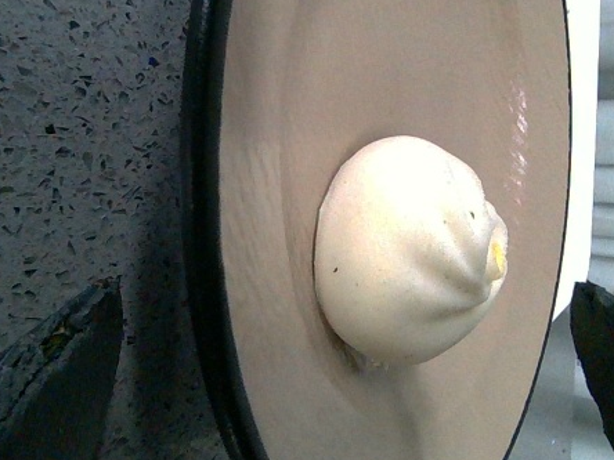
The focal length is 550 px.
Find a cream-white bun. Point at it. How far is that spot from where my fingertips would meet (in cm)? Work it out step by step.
Where the fingertips would meet: at (334, 298), depth: about 10.0 cm
Cream-white bun: at (411, 241), depth: about 12.3 cm
Ahead = object depth - fingertip depth = 12.3 - 10.0 = 2.3 cm
Right of the fingertips: about 1.9 cm
Down from the fingertips: about -0.8 cm
Straight-line distance = sqrt(ahead^2 + right^2 + down^2) = sqrt(2.3^2 + 1.9^2 + (-0.8)^2) = 3.1 cm
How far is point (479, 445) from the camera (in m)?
0.18
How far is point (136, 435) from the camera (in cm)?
12.7
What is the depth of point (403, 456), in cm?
14.3
